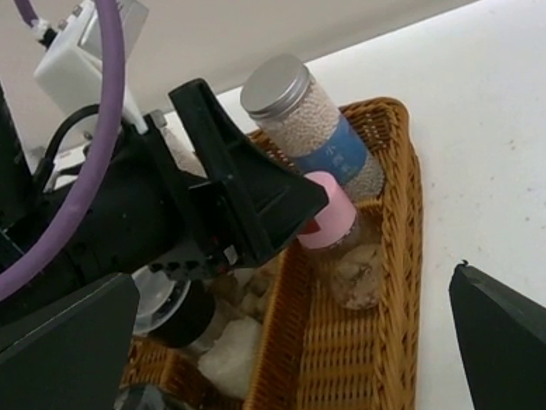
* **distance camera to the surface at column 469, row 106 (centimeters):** 52.8
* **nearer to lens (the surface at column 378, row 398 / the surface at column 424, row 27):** surface at column 378, row 398
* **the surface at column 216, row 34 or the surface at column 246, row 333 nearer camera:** surface at column 246, row 333
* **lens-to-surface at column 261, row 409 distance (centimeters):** 38.4
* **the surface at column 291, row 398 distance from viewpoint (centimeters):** 41.9
